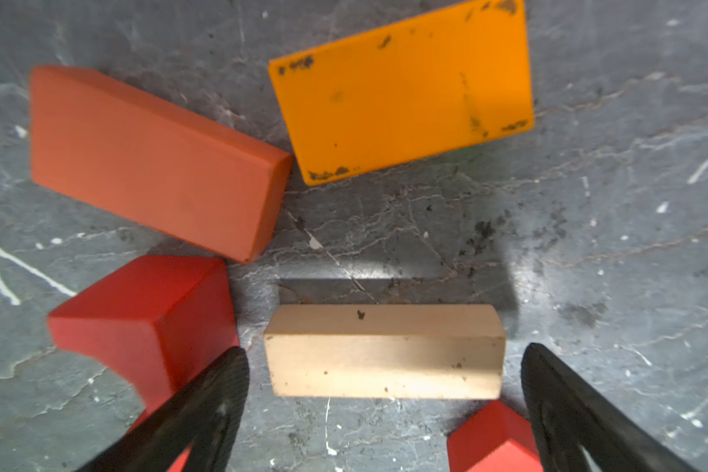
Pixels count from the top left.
> Does a band rising from the image's bottom edge touch the red arch before it touches the red cube near (491, 441)?
no
> When the wrist drifts right in the image from above the tan bar, is it going toward or away from the red cube near (491, 441)?
toward
> Looking at this photo, which side of the red arch holds the red cube near (491, 441), right or left?
right
> Scanning this image right to left, as in Arabic, would you reach the red arch after or before the centre?
after
